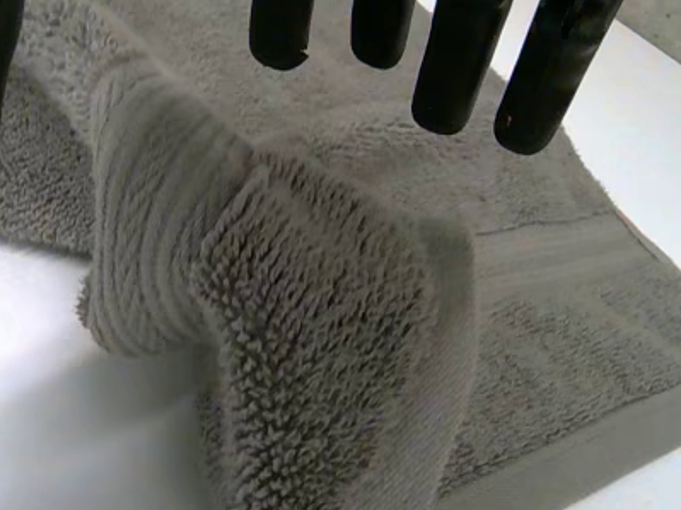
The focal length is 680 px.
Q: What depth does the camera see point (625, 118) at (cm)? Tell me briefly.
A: Point (625, 118) appears at a camera distance of 45.5 cm.
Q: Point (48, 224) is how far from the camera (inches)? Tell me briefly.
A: The z-distance from the camera to point (48, 224) is 7.8 in.
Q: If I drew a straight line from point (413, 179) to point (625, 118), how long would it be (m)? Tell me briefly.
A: Point (413, 179) and point (625, 118) sit about 0.233 m from each other.
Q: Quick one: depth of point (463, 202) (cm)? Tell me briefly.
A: Seen from the camera, point (463, 202) lies at a depth of 29.2 cm.
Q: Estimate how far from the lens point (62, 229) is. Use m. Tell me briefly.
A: Relative to the camera, point (62, 229) sits at a depth of 0.199 m.
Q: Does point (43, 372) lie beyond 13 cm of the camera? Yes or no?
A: yes
